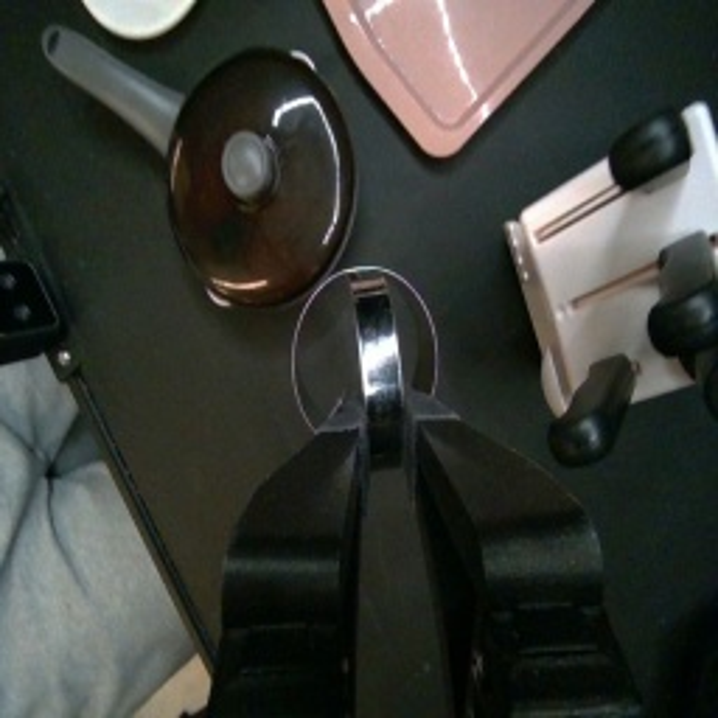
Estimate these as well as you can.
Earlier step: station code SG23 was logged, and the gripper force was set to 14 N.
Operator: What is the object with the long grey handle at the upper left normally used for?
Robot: It is used for cooking food on a stove.
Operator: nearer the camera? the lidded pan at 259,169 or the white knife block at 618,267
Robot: white knife block
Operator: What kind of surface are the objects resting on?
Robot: A dark, flat tabletop
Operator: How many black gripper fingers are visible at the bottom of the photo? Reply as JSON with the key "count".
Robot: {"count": 2}
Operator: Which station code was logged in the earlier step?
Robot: SG23
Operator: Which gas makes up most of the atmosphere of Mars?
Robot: Carbon dioxide
